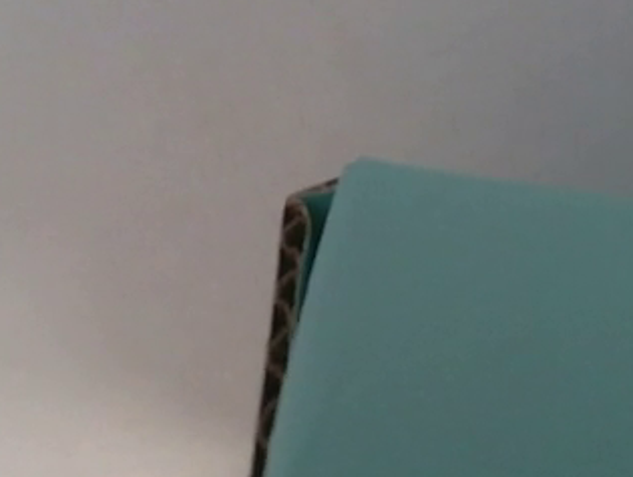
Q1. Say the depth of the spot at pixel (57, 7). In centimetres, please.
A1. 8.8 cm

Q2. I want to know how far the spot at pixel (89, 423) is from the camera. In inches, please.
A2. 4.5 in

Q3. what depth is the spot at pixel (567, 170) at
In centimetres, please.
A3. 7.9 cm

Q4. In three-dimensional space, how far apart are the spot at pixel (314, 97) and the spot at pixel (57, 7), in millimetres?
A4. 30 mm

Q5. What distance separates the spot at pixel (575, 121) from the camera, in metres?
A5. 0.077 m

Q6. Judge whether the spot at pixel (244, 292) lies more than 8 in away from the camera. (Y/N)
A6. N

